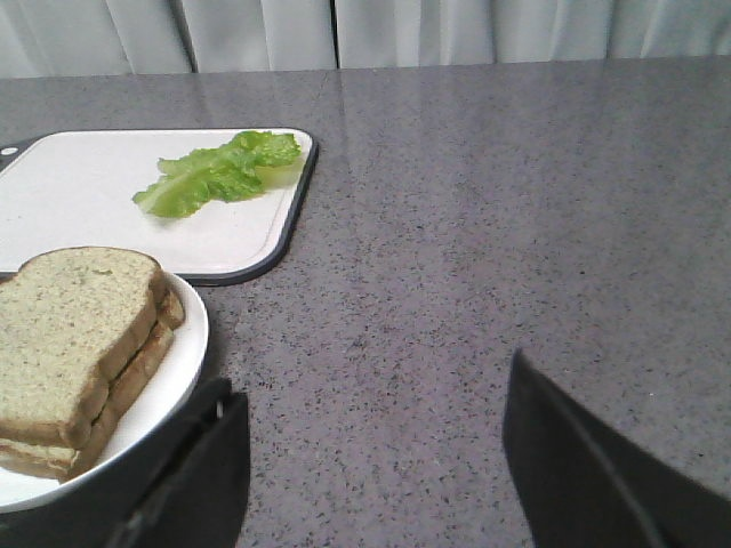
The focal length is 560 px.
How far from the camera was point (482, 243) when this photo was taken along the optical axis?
432 millimetres

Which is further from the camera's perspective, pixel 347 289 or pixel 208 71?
pixel 208 71

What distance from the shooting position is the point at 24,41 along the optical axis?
75.0 cm

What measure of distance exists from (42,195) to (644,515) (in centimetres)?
56.5

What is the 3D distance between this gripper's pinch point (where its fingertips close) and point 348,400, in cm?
21.5

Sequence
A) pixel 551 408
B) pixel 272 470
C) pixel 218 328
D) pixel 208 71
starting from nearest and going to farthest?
1. pixel 551 408
2. pixel 272 470
3. pixel 218 328
4. pixel 208 71

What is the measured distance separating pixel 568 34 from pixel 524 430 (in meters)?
0.700

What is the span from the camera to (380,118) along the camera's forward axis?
0.617 metres

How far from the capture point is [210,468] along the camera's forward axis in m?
0.094

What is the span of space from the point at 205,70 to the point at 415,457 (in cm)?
63.0

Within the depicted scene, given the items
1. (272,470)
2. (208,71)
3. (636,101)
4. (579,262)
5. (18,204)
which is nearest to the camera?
(272,470)

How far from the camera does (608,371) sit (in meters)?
0.330

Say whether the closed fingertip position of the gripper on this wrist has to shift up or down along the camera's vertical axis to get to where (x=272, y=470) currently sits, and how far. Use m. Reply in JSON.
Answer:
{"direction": "down", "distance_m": 0.077}

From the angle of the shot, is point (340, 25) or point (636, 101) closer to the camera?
point (636, 101)

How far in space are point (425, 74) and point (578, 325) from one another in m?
0.445

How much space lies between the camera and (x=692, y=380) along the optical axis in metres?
0.321

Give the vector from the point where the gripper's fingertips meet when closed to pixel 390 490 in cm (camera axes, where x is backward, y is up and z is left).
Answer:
(-16.5, -8.2, -1.1)

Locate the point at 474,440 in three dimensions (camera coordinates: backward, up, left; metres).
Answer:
(-0.301, -0.095, -0.060)

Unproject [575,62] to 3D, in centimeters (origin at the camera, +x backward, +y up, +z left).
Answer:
(-70.5, 24.7, -26.5)

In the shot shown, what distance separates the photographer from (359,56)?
729 millimetres

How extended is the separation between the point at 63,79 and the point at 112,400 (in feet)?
2.037

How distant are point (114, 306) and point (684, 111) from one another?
56.6 centimetres

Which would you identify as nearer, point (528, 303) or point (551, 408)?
point (551, 408)

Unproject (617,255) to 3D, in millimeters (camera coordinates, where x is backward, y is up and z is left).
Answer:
(-411, 4, -185)

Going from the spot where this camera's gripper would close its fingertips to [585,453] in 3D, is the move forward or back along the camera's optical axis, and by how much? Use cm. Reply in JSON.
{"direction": "back", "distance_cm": 3.6}

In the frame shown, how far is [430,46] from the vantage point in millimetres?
720

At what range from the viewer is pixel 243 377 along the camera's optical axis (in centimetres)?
34.4
